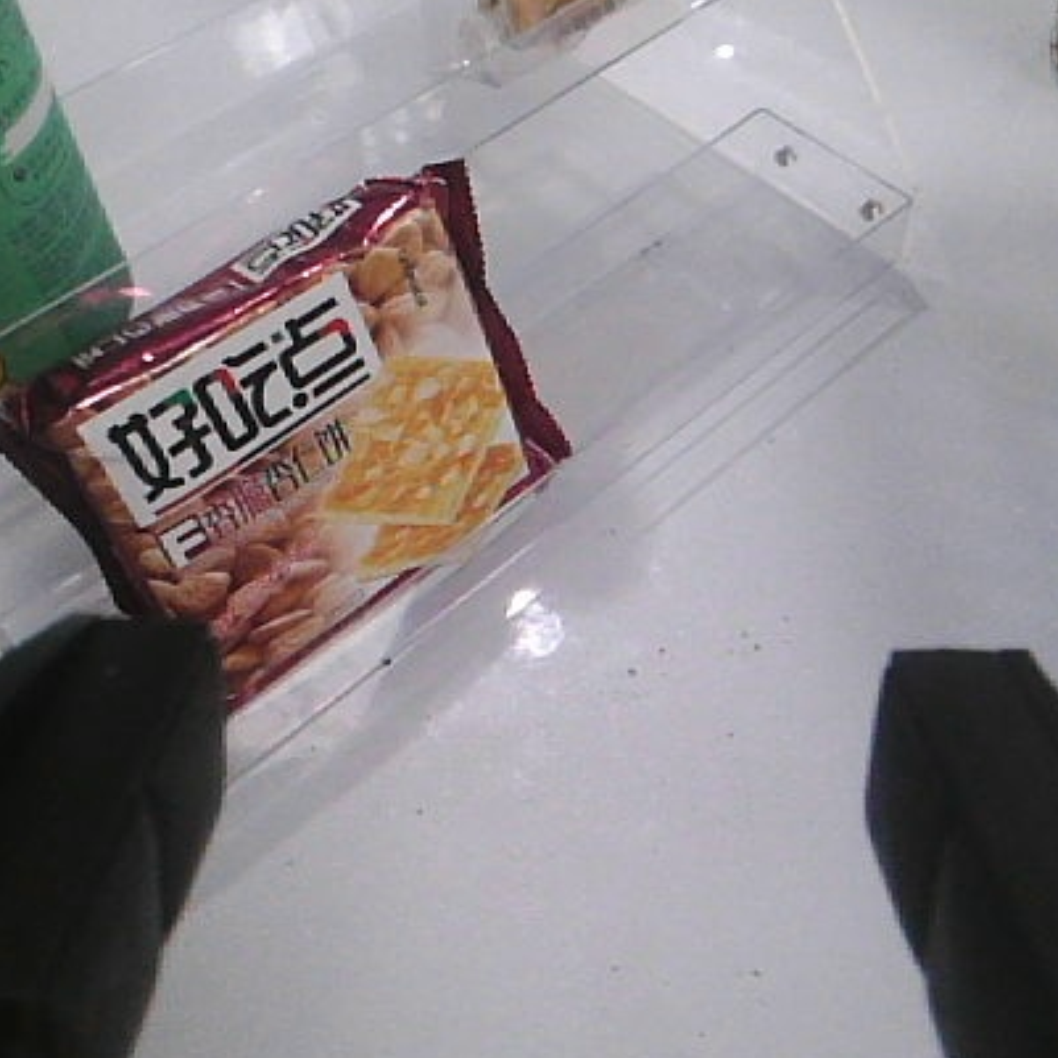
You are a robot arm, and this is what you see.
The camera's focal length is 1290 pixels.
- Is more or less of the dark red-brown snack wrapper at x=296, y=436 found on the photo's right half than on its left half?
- less
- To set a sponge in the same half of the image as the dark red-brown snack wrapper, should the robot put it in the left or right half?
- left
